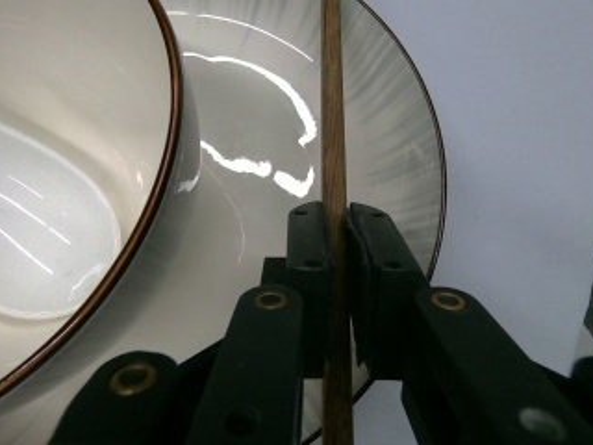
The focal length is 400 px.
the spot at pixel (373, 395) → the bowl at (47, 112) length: 13.7 centimeters.
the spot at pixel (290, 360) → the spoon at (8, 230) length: 9.2 centimeters.
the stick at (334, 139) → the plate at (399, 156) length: 2.7 centimeters.
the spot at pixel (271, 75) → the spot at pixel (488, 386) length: 12.7 centimeters.
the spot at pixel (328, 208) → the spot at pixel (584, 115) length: 12.6 centimeters.
